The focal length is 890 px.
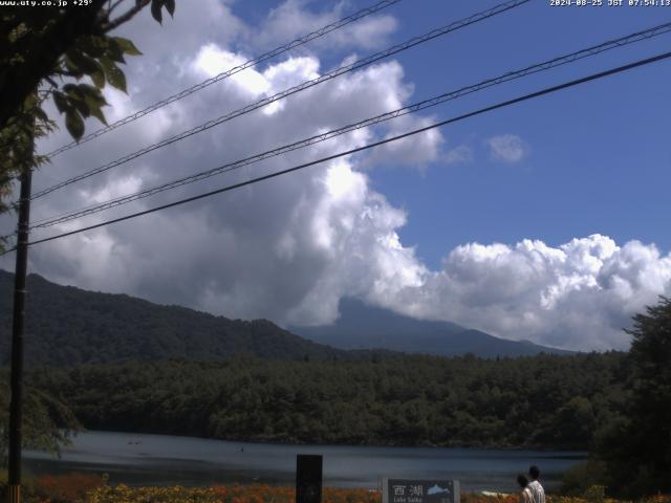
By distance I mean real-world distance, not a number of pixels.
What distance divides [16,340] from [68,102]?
1393cm

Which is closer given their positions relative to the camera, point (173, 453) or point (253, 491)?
point (253, 491)

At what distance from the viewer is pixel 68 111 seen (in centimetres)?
361

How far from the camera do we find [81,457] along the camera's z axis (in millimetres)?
51438

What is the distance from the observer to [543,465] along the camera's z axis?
5575cm

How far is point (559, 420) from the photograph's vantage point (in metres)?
79.6

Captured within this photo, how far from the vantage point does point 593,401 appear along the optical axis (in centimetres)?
7450

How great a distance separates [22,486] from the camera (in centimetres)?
1984

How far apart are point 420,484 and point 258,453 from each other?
54337 mm

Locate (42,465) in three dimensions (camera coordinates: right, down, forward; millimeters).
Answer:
(-13400, 9804, 40781)

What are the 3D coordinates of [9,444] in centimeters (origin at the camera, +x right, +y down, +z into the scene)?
(-572, 340, 1567)

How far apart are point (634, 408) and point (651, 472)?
3.00 m

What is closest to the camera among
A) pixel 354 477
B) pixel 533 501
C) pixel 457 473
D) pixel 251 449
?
pixel 533 501

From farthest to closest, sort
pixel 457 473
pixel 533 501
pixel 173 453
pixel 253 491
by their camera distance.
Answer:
1. pixel 173 453
2. pixel 457 473
3. pixel 253 491
4. pixel 533 501

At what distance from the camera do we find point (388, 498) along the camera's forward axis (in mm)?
12266

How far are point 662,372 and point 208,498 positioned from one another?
1798 cm

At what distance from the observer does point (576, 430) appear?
7688 cm

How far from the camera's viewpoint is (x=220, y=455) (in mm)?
60500

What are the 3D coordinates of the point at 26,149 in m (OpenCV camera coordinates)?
(-1.57, -0.52, 4.53)

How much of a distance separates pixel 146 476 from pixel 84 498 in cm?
1715

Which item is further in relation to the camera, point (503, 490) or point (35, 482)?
point (503, 490)

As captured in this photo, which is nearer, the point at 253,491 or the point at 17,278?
the point at 17,278

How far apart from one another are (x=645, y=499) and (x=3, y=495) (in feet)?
48.6
